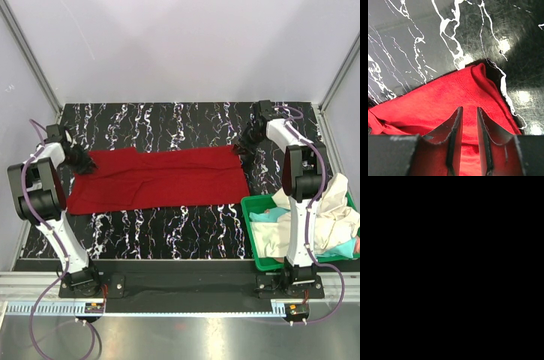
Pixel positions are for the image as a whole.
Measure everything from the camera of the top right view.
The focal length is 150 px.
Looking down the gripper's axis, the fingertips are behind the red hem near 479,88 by 17 millimeters.
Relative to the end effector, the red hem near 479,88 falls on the right.
